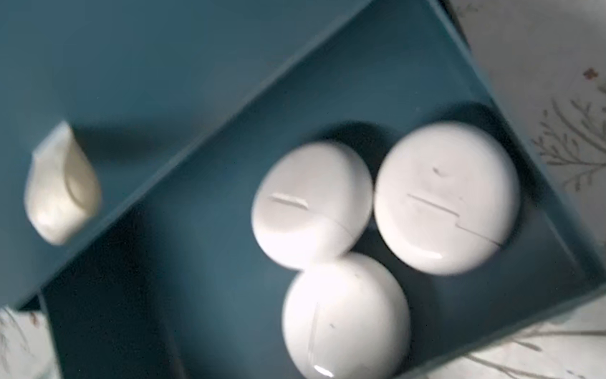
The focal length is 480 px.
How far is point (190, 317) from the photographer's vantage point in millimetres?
233

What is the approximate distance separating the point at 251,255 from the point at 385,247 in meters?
0.066

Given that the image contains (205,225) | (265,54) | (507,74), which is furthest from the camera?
(205,225)

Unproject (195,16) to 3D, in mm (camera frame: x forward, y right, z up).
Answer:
(107, -23, 34)

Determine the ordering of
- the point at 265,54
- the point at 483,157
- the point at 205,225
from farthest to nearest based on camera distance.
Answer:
the point at 205,225
the point at 483,157
the point at 265,54

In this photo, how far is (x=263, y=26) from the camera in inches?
4.61

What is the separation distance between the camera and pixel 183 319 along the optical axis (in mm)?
235

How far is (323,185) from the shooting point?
0.577 feet

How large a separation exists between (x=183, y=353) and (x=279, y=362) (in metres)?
0.054

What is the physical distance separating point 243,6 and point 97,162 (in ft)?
0.190

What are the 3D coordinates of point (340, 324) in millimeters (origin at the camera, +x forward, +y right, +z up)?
(169, 14, -45)

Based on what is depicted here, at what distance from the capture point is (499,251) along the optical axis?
0.552ft

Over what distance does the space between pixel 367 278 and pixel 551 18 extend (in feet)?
0.363

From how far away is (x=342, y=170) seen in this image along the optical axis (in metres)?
0.177

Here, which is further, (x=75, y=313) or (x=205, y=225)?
(x=205, y=225)

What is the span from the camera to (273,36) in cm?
12.2

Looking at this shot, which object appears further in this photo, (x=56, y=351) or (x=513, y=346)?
(x=56, y=351)

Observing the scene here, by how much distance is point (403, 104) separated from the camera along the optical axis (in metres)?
0.193

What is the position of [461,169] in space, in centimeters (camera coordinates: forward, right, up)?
(15.9, 5.3, 0.6)

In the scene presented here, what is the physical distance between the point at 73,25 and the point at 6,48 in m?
0.013

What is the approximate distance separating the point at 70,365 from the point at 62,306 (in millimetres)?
24

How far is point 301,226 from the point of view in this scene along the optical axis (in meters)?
0.174

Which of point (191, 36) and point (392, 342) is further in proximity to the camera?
point (392, 342)
